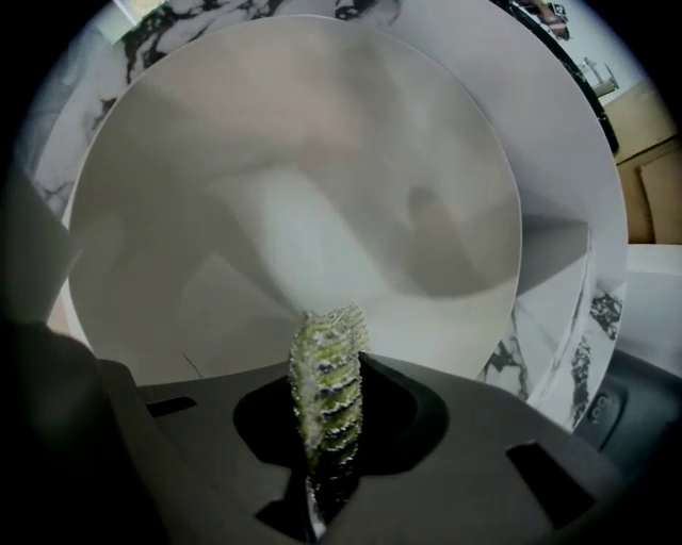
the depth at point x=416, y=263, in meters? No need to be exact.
about 0.15 m
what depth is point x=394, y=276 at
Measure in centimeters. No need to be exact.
about 15 cm
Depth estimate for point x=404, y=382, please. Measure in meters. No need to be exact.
about 0.07 m
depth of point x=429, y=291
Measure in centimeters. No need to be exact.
about 15 cm
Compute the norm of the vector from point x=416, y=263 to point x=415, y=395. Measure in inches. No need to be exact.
about 5 in
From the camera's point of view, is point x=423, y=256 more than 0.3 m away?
no
